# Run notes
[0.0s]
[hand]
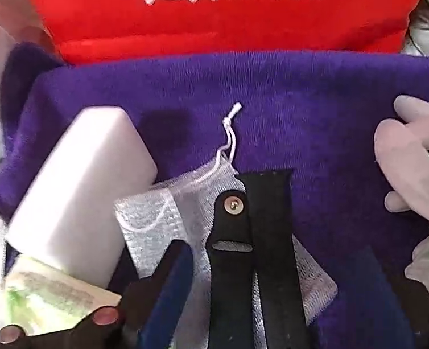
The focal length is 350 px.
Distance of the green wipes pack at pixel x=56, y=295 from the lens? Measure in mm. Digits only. 122
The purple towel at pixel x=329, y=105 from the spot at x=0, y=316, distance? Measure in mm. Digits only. 252
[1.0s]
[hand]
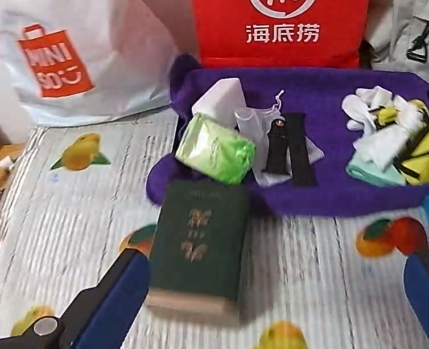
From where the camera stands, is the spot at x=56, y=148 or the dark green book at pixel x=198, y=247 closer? dark green book at pixel x=198, y=247
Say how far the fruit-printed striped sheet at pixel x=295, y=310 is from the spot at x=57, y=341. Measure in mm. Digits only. 266
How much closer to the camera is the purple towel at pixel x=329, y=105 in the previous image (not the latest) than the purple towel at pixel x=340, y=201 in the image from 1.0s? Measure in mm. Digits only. 124
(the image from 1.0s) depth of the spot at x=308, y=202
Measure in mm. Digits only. 339
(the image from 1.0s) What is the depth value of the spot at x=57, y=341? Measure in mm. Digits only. 74
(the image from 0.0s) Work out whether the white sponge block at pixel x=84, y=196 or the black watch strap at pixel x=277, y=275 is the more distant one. black watch strap
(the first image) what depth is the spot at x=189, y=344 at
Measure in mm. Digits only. 155
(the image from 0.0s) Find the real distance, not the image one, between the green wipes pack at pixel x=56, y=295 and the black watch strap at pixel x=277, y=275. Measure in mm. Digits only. 108
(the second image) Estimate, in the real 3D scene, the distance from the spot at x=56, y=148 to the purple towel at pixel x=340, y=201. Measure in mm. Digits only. 378
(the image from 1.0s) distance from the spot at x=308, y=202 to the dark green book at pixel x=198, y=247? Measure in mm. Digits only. 124
